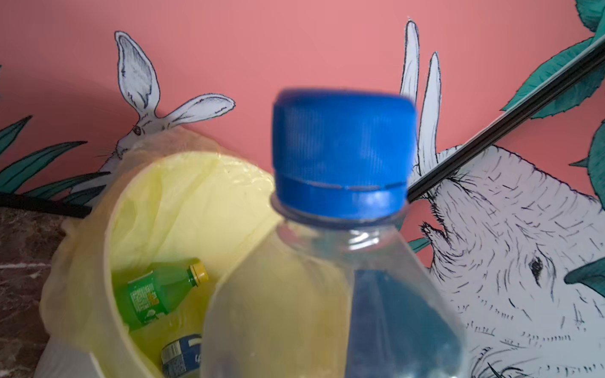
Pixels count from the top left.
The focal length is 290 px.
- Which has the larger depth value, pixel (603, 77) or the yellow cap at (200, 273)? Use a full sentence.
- For pixel (603, 77) versus the yellow cap at (200, 273), the deeper object is pixel (603, 77).
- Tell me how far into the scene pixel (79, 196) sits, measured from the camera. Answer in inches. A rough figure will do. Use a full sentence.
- From the viewpoint of this photo, pixel (79, 196) is 21 in away.
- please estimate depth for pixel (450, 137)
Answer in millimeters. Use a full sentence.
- The camera is separated from pixel (450, 137) by 711 mm.
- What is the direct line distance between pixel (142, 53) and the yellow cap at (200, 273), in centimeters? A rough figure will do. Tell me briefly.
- Straight-line distance, pixel (142, 53) to the yellow cap at (200, 273): 29 cm.
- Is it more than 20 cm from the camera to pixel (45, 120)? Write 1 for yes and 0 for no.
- 1
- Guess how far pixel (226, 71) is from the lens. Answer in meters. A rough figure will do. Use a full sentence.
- Seen from the camera, pixel (226, 71) lies at a depth of 0.44 m.
